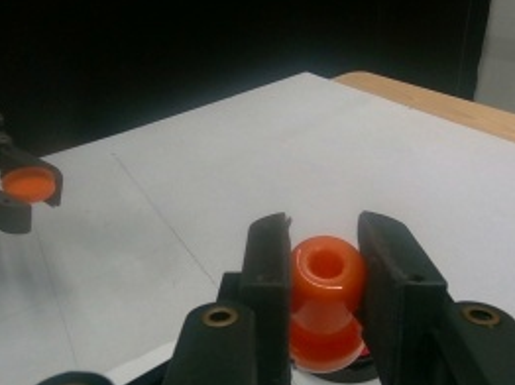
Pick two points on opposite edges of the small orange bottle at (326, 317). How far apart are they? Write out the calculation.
Physical span ~ 3.1 cm
Endpoints: (325, 372), (329, 237)
Span in the image = sqrt((329 - 325)**2 + (372 - 237)**2) = 135 px
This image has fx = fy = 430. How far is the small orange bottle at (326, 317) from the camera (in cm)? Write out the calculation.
Depth = focal length * physical span / span in the image = 430 * 3.1 / 135 = 9.9 cm
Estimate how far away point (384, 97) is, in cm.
54.2
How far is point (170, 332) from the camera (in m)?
0.252
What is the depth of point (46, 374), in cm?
23.8
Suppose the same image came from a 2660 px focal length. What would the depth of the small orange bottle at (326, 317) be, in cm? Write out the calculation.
Depth = focal length * physical span / span in the image = 2660 * 3.1 / 135 = 61.1 cm
